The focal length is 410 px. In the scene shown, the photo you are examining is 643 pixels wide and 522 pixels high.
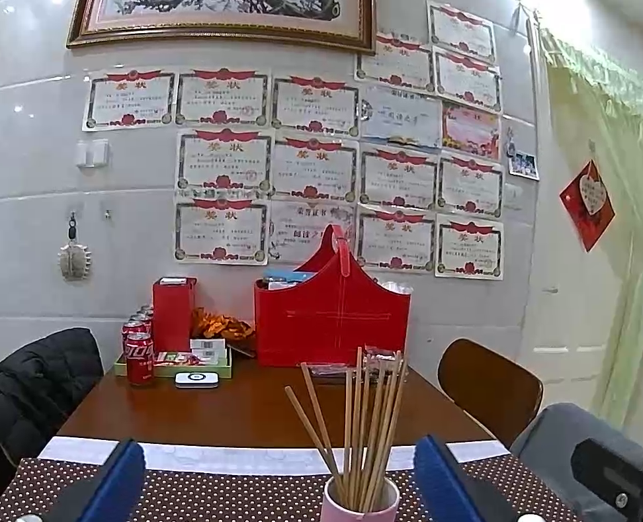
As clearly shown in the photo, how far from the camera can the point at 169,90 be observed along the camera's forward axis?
109.1cm

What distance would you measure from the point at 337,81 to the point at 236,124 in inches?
13.42

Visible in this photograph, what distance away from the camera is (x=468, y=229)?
1.333m

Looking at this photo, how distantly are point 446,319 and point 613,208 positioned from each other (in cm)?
117.4

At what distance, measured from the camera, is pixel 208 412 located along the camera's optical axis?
0.728m

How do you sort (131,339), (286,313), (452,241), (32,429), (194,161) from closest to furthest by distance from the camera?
(32,429) < (131,339) < (286,313) < (194,161) < (452,241)

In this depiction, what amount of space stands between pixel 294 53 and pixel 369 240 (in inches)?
25.08

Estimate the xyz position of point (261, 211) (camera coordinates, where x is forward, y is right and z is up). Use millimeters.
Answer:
(1183, -172, 148)

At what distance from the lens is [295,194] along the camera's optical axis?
3.939ft

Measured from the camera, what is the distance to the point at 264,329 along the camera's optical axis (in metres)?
1.024

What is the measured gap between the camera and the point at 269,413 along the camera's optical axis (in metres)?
0.755

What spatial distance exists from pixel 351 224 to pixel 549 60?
44.54 inches

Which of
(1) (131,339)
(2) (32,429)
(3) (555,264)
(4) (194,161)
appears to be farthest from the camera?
(3) (555,264)

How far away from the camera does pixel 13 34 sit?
0.939 meters

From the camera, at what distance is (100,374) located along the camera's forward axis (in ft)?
2.846

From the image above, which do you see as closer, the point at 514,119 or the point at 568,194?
the point at 514,119

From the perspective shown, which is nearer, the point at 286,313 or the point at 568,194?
the point at 286,313

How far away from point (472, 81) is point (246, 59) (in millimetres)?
770

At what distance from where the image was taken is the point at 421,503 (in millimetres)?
491

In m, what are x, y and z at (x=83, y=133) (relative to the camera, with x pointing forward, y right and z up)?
(1.044, -0.695, 0.418)

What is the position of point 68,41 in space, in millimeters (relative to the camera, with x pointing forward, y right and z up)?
(971, -750, 743)

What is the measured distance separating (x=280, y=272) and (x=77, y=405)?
69.4 centimetres

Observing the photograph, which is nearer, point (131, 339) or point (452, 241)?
point (131, 339)
